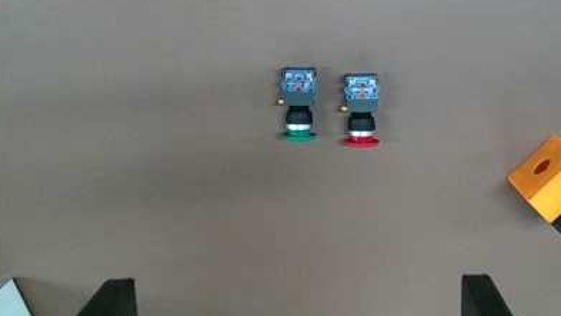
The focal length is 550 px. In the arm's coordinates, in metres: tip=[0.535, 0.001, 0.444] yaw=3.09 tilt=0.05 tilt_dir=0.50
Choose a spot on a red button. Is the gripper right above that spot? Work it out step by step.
Red button: pixel (363, 115)
Spot straight below the gripper: (338, 82)
Gap right in the image ~ 0.028 m
Gap up in the image ~ -0.033 m
Image right, in the arm's axes = (cos(yaw), sin(yaw)) = (cos(3.09), sin(3.09)) = (-0.999, 0.052)
Image up, in the arm's axes = (-sin(yaw), cos(yaw)) = (-0.052, -0.999)
Move = gap right * image right + gap up * image up = 0.028 * (-0.999, 0.052) + (-0.033) * (-0.052, -0.999) = (-0.026, 0.034) m
New position = tip + move = (0.535, 0.001) + (-0.026, 0.034) = (0.509, 0.035) m
Length of the move = sqrt((-0.026)**2 + 0.034**2) = 0.043 m
Lined up (within 0.02 m)? 0.043 >= 0.02, so no
